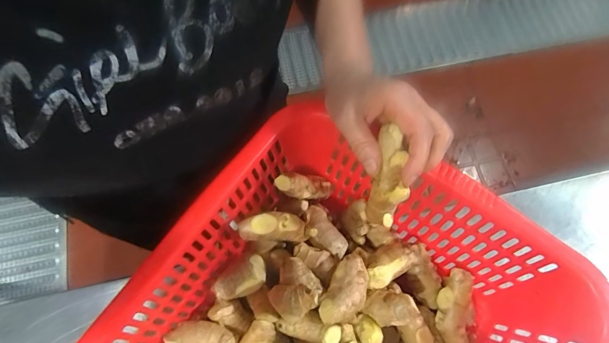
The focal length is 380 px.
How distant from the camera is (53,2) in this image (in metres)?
0.202

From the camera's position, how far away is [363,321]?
1.199 feet

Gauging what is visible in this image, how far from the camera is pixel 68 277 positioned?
3.929 ft

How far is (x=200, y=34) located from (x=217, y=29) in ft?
0.039

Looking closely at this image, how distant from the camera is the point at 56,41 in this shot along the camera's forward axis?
210 mm

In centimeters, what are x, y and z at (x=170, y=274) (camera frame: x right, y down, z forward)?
(-11.0, 8.4, 31.0)

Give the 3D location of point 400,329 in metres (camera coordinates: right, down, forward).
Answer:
(0.095, 0.156, 0.374)

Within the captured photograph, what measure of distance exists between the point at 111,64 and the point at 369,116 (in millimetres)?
189

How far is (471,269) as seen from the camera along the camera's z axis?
1.284 ft

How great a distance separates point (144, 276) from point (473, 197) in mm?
280

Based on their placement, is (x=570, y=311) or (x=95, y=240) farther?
(x=95, y=240)

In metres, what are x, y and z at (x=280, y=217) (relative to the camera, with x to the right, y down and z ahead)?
(-0.023, 0.043, 0.354)

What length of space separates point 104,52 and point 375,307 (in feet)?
1.005

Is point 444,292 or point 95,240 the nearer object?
point 444,292

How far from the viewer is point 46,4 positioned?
20.0 cm

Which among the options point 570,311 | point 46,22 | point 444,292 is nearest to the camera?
point 46,22

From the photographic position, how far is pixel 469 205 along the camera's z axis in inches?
13.03

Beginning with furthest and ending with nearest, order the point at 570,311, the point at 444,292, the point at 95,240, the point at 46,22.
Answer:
the point at 95,240 > the point at 444,292 > the point at 570,311 > the point at 46,22

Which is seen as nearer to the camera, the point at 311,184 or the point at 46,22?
the point at 46,22

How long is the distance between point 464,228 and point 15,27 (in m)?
0.363

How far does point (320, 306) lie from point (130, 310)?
159mm

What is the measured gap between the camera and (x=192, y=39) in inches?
9.59

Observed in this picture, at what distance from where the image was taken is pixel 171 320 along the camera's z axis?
1.137 feet
